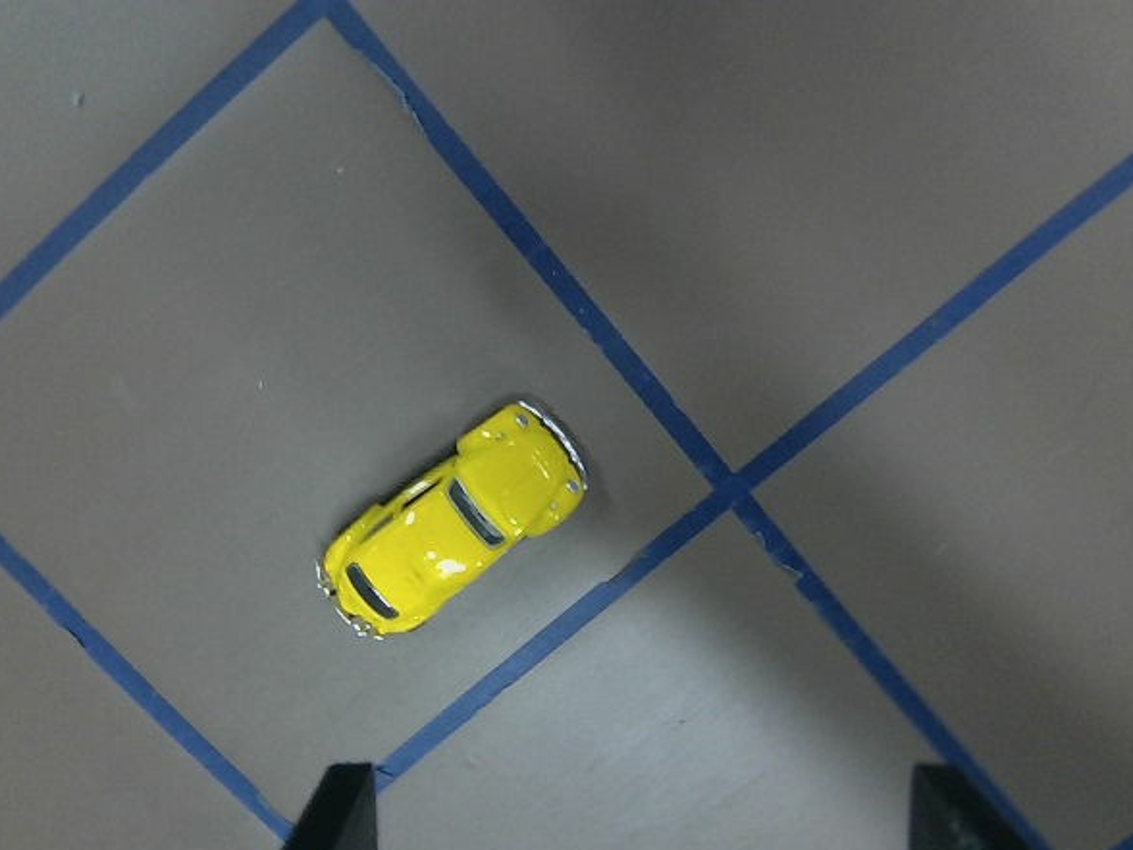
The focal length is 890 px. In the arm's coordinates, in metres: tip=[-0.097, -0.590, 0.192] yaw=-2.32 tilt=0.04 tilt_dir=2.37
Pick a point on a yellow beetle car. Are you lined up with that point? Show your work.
Yellow beetle car: pixel (513, 480)
Spot straight below the gripper: (602, 529)
Gap right in the picture ~ -0.034 m
Gap up in the picture ~ 0.026 m
Picture right, in the arm's axes = (cos(yaw), sin(yaw)) = (cos(-2.32), sin(-2.32)) = (-0.681, -0.732)
Picture up, in the arm's axes = (-sin(yaw), cos(yaw)) = (0.732, -0.681)
Move = gap right * picture right + gap up * picture up = -0.034 * (-0.681, -0.732) + 0.026 * (0.732, -0.681) = (0.042, 0.007) m
Target = tip + move = (-0.097, -0.590) + (0.042, 0.007) = (-0.055, -0.583) m
Length of the move = sqrt(0.042**2 + 0.007**2) = 0.043 m
Lined up (within 0.02 m)? 0.043 >= 0.02, so no
